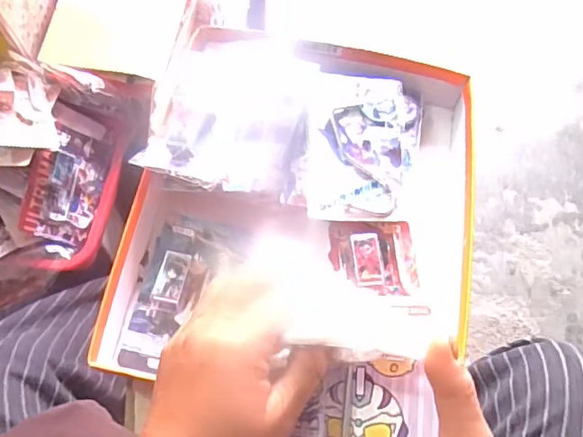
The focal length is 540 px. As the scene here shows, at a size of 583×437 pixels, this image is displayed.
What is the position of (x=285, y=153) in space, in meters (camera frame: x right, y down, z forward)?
(-0.005, -0.054, 0.446)

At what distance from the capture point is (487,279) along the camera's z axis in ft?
2.91

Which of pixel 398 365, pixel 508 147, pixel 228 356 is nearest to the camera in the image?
pixel 228 356

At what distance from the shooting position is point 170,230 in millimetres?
441

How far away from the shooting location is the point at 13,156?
54.4cm

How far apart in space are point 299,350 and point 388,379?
0.06 meters

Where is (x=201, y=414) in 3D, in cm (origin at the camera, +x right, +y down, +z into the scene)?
(-4.1, 9.1, 25.0)

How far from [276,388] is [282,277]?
0.18 meters

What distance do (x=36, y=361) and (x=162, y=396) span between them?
0.824 feet

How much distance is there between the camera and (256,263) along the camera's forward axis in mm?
439

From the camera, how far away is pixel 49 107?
1.924ft

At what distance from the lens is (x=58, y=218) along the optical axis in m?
0.58

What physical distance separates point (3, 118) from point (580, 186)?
2.977 ft

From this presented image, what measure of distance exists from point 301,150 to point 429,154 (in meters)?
0.11

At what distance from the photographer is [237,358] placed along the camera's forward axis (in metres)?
0.26

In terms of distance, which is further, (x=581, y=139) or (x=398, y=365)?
(x=581, y=139)

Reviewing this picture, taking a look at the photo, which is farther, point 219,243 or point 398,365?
point 219,243

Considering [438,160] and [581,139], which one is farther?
[581,139]

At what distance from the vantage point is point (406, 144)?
1.533ft

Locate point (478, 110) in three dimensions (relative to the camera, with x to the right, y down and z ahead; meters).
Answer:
(0.351, -0.204, 1.013)

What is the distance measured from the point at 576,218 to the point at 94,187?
78.8cm

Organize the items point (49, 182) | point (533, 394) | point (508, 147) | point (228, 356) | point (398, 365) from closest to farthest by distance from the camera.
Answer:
point (228, 356)
point (398, 365)
point (533, 394)
point (49, 182)
point (508, 147)

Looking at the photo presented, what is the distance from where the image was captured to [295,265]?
0.44m
